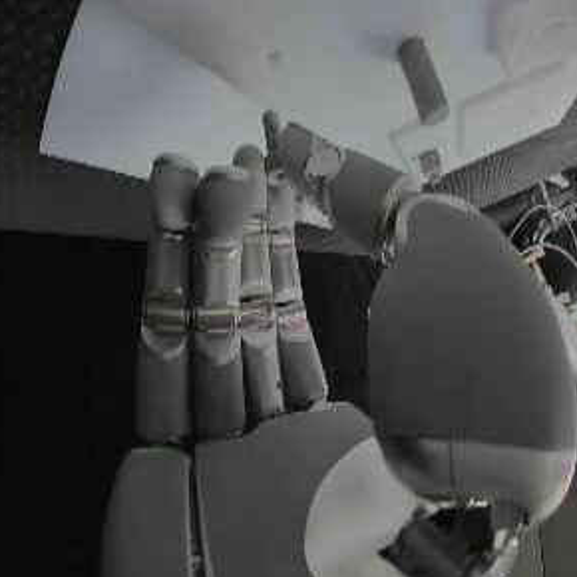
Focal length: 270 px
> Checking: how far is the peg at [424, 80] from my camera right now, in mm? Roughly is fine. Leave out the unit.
101
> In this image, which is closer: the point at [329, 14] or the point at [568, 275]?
point at [329, 14]
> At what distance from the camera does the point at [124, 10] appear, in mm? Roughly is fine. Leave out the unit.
75
